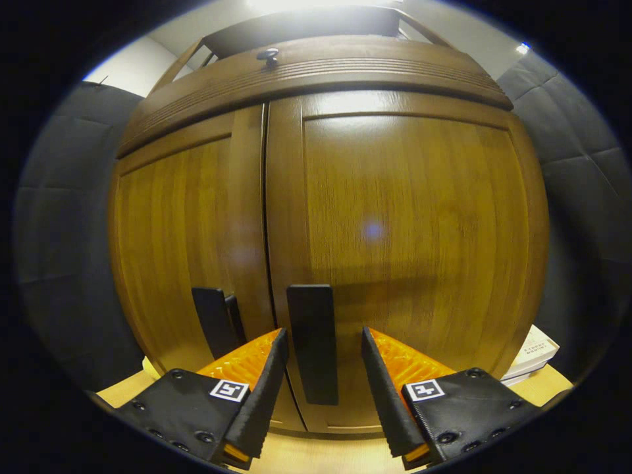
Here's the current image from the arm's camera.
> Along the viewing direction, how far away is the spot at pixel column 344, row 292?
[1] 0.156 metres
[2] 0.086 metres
1
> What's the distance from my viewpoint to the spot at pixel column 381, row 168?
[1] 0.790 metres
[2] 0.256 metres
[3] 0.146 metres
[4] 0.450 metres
3
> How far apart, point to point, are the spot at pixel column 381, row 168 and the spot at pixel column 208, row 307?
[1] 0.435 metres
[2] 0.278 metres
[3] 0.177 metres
3
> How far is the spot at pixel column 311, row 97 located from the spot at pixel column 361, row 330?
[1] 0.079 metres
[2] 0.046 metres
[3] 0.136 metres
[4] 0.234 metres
4
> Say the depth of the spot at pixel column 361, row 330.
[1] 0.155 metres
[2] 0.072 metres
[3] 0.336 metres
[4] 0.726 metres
1
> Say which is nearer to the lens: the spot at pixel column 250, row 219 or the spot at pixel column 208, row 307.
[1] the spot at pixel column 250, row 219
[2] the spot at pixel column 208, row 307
2
